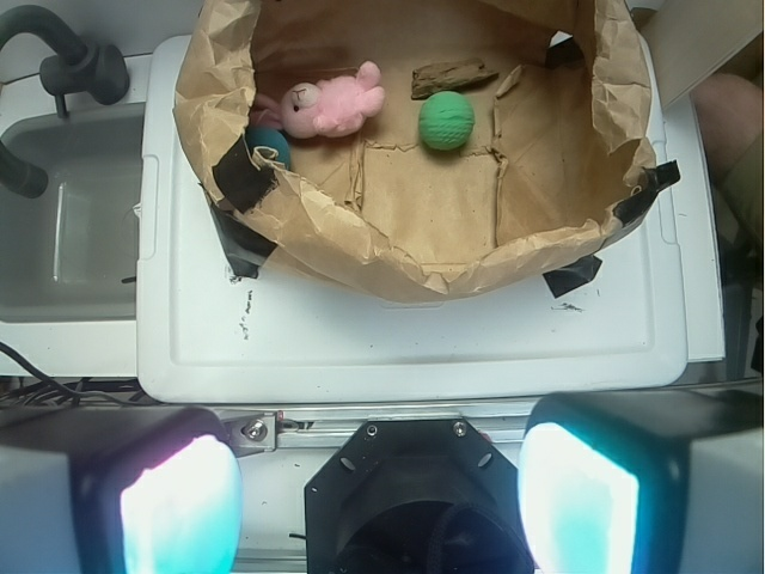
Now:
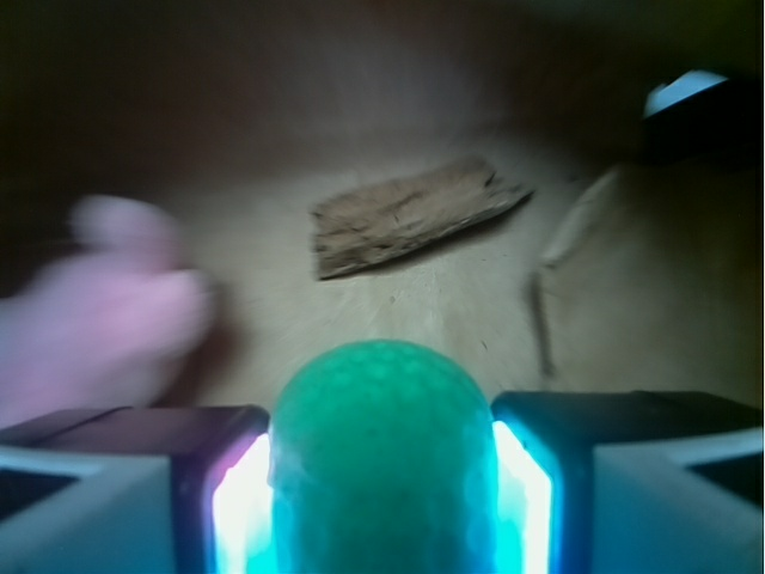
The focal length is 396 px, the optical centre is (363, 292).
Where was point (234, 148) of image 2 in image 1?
[385, 44]
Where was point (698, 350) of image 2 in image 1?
[554, 140]
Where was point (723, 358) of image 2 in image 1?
[564, 144]
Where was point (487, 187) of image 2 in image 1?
[480, 68]
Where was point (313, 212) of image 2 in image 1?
[413, 72]
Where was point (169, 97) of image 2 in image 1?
[368, 21]
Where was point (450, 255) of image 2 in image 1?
[463, 95]
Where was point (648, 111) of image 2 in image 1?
[550, 45]
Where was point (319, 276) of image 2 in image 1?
[412, 97]
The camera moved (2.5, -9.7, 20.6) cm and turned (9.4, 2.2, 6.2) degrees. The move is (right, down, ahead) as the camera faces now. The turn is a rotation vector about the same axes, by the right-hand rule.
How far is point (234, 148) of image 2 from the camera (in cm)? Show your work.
Match in image 1: (385, 44)
Lens distortion: too large to triangulate
Estimated depth ≈ 11.4 cm
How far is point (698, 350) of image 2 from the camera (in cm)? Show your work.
Match in image 1: (554, 140)
Lens distortion: too large to triangulate
Estimated depth ≈ 10.7 cm
